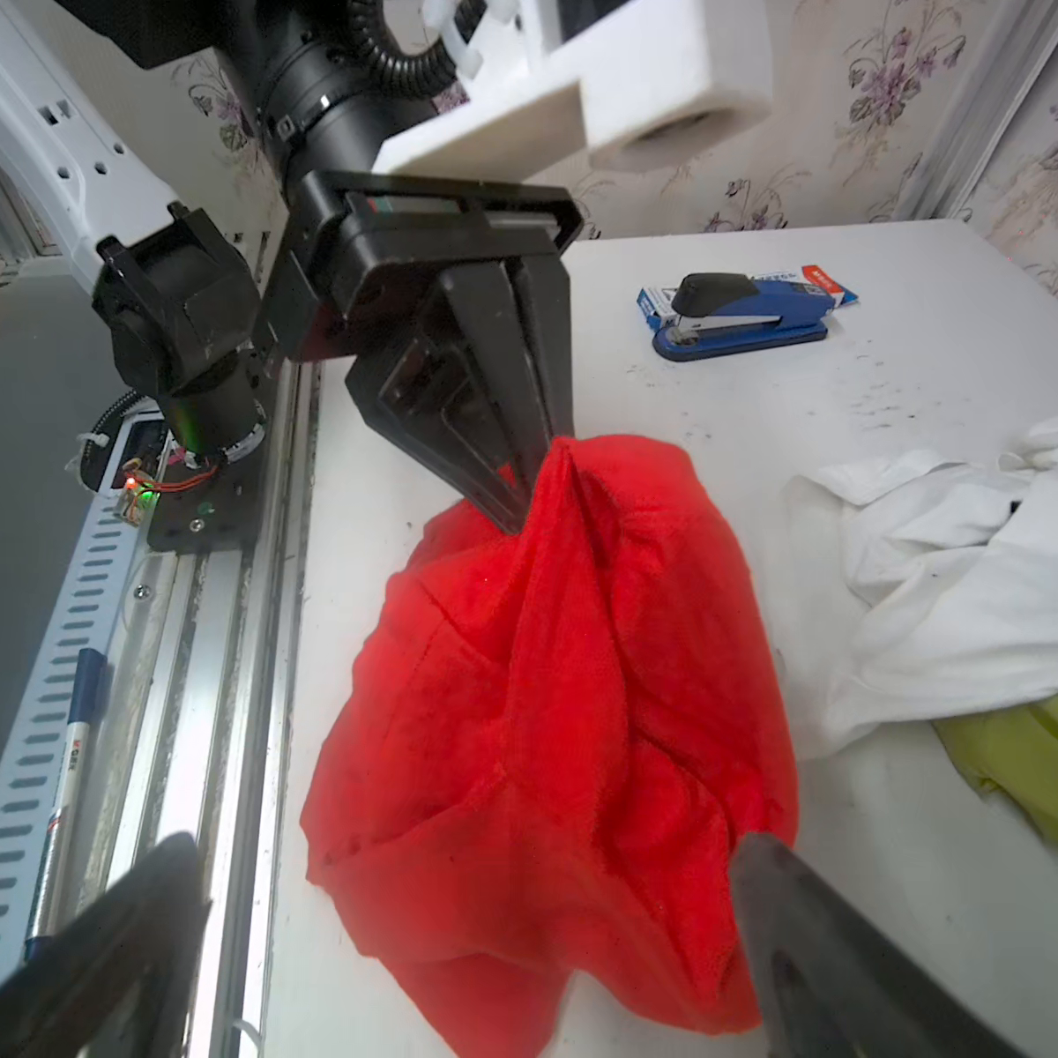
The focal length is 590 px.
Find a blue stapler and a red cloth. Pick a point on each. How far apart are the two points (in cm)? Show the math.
Blue stapler: pixel (736, 314), depth ≈ 50.4 cm
Red cloth: pixel (554, 762), depth ≈ 14.8 cm
Difference across the image ≈ 30.5 cm
Depth difference = 50.4 - 14.8 = 35.6 cm
Straight-line distance = √(difference across the image² + depth difference²) = √(30.5² + 35.6²) = 46.9 cm
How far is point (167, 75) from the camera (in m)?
0.550
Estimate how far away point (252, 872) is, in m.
0.287
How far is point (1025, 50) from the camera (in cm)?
58.7
